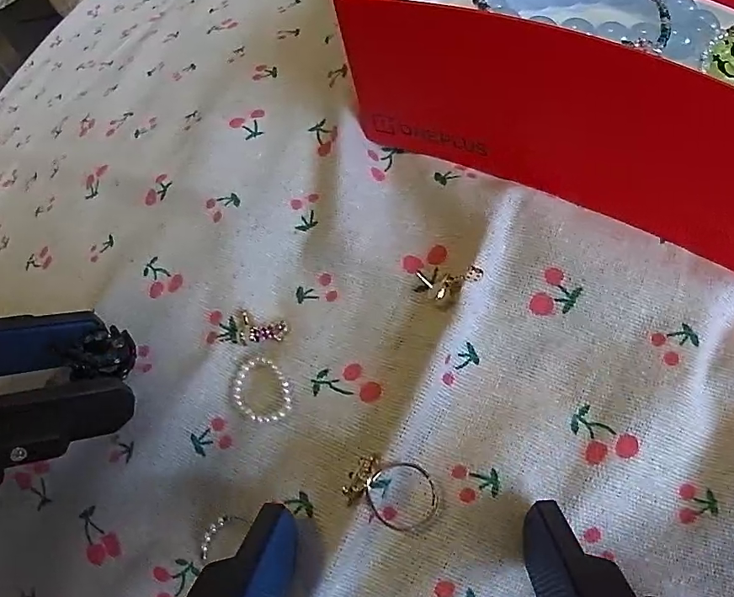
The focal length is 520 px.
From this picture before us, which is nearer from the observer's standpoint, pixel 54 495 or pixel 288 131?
pixel 54 495

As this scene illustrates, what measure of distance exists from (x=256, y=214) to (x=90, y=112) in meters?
0.163

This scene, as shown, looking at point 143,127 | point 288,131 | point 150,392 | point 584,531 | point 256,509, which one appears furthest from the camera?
point 143,127

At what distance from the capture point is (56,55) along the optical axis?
13.78 inches

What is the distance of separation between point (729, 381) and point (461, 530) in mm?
80

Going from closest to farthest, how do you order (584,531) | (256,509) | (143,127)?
(584,531)
(256,509)
(143,127)

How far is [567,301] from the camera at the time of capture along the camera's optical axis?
129 millimetres

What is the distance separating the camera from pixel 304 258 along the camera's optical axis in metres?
0.158

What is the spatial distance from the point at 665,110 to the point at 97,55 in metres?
0.377

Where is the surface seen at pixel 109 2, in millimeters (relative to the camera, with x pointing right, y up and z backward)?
(-237, 279, -376)

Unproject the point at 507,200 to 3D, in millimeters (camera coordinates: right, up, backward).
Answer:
(40, 29, -146)

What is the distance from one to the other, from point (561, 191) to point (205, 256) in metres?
0.113

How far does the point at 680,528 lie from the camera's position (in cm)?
9.6

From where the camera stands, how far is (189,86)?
0.222 metres

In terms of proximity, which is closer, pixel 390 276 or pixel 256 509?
pixel 256 509

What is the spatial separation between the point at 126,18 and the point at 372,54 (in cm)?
32.6

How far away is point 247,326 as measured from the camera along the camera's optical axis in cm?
15.1

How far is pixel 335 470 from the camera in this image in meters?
0.123

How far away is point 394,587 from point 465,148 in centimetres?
12.4

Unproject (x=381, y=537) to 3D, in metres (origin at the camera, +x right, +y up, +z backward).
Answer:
(0.003, -0.055, -0.110)

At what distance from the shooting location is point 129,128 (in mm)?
222

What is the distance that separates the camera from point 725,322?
116 millimetres
